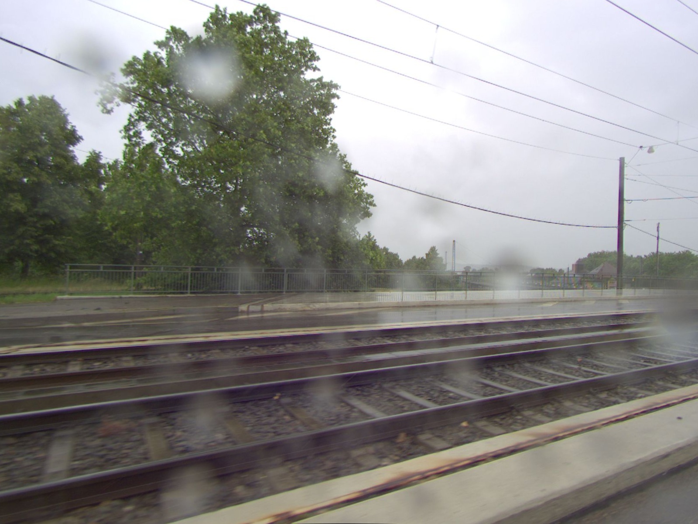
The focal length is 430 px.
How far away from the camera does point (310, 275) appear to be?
25115 mm

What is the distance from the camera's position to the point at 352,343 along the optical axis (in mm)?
8063

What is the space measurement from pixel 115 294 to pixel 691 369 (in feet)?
59.6

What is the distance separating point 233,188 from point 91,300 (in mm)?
7476

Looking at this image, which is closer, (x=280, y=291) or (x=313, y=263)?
(x=280, y=291)

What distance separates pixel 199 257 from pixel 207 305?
542cm

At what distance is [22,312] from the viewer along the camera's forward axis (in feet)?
39.6

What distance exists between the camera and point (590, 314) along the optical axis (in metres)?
13.3

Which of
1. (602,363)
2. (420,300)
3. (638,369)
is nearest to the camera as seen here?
(638,369)

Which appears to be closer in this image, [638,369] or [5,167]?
[638,369]

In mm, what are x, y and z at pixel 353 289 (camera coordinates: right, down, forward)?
(232, 1502, 24519)

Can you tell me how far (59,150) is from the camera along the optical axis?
27.0 meters

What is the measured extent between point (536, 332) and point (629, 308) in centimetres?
875

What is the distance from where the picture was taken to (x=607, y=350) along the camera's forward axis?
304 inches

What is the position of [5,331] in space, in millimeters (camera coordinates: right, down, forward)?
(-7610, 1477, 9427)

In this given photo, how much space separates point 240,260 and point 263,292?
7.83 ft

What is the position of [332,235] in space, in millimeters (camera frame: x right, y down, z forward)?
(-827, -1288, 21594)

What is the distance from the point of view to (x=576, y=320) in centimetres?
1232

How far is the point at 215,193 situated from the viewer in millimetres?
19954

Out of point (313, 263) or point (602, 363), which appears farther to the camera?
point (313, 263)

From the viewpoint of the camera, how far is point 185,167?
18099 millimetres

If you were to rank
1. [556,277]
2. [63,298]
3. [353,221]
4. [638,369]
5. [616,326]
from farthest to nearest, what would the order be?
1. [556,277]
2. [353,221]
3. [63,298]
4. [616,326]
5. [638,369]

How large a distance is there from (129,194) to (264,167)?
5.69 metres
